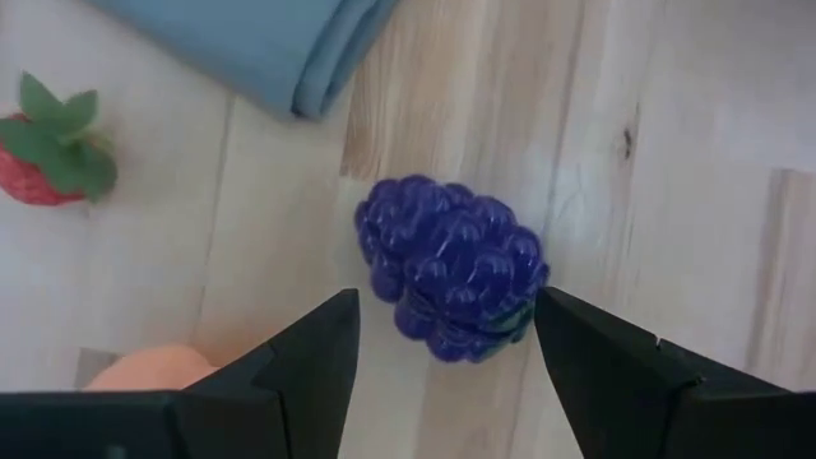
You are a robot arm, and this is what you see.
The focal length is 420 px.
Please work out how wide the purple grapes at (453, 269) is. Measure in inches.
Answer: 1.7 inches
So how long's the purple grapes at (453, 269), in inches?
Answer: 2.5 inches
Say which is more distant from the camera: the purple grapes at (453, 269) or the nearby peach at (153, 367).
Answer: The nearby peach
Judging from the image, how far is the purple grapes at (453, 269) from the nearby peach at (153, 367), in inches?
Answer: 4.0 inches
